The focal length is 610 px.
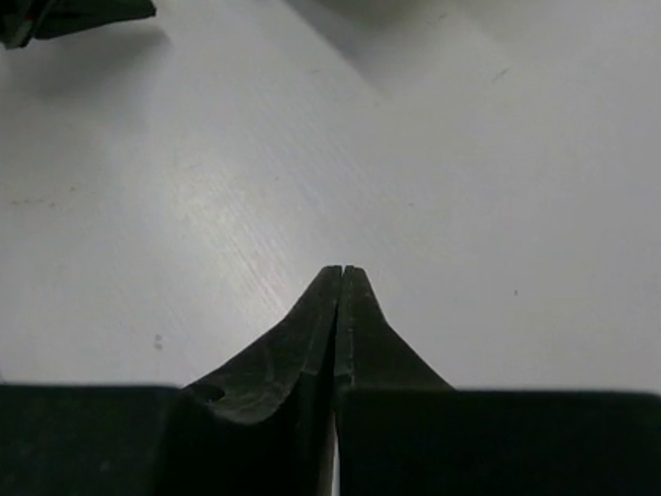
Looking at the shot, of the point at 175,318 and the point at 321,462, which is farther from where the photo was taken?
the point at 175,318

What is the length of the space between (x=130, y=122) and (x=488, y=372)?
287 millimetres

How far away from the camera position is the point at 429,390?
3.5 centimetres

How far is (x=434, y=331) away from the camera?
0.380m

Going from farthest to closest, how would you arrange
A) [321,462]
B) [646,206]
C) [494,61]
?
1. [494,61]
2. [646,206]
3. [321,462]

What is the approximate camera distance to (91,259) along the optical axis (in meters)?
0.392

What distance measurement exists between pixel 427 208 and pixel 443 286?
0.175ft

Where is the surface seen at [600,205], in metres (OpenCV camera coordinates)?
(0.184, -0.029, 0.405)

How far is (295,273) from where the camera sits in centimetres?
39.0

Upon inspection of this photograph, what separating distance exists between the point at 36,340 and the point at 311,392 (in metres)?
0.347

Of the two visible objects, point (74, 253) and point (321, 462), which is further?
point (74, 253)

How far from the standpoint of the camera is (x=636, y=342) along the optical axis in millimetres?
379

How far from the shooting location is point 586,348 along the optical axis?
1.238 feet

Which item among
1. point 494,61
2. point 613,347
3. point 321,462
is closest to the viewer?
point 321,462

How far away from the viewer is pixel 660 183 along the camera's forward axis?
0.410 m

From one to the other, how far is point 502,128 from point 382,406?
416 millimetres

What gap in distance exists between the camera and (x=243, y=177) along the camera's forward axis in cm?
40.9

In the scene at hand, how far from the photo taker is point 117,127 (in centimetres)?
41.9

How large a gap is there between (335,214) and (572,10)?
251mm

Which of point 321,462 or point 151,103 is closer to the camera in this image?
point 321,462

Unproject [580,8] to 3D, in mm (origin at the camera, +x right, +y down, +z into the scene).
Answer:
(195, -186, 453)

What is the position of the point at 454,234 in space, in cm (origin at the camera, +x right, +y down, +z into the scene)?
(8.1, -0.9, 39.8)

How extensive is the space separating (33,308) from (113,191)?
8.6 cm
